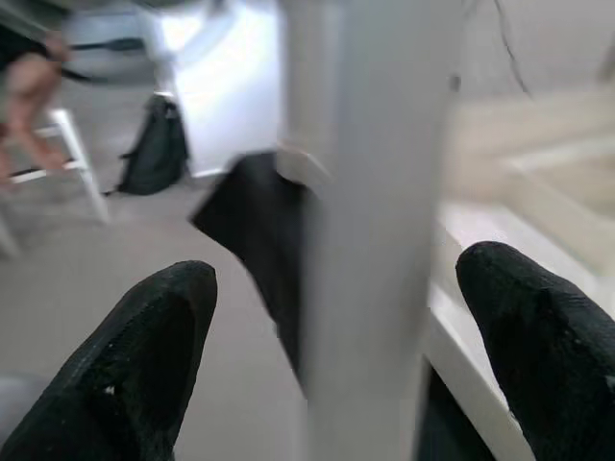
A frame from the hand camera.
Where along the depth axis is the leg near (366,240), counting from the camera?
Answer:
Roughly 3.7 inches.
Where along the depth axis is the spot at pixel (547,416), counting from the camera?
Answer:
Roughly 2.6 inches.
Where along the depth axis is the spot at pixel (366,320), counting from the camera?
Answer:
Roughly 3.9 inches.
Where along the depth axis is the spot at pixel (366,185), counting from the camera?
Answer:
Roughly 3.6 inches.
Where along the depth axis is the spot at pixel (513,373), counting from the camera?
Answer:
Roughly 3.0 inches.
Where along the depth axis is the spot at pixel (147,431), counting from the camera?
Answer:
Roughly 2.6 inches.
